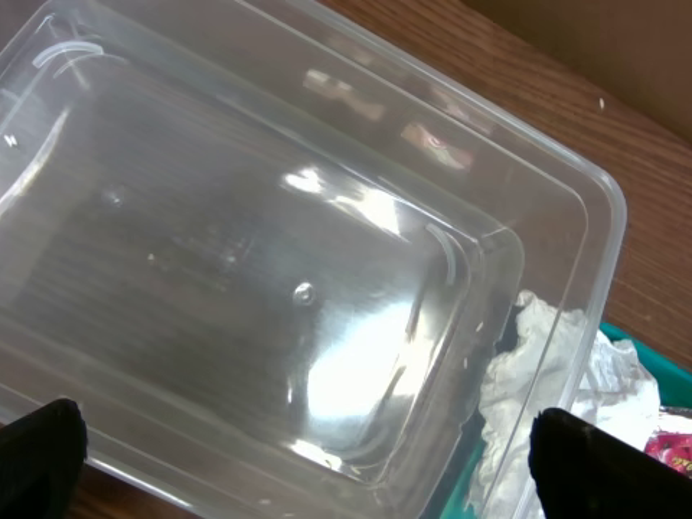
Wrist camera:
Question: Which is at less depth: the surface at (x=23, y=339) or the surface at (x=678, y=313)?
Answer: the surface at (x=23, y=339)

Question: Depth reading at the surface at (x=215, y=297), in cm? Round it. Don't use digits.
Answer: twenty-six centimetres

Question: What depth would a depth sensor at the camera report for the surface at (x=500, y=189), in cm? Round it. Don't use digits.
Answer: twenty-five centimetres

Question: Distance between the surface at (x=489, y=375) and the surface at (x=291, y=362) please
I need it in cm. Round it. Don't use digits.
Answer: eleven centimetres

Question: From where this photo was taken, how far away is the surface at (x=291, y=362), in cm? Round it. Don't use digits.
Answer: twenty-six centimetres

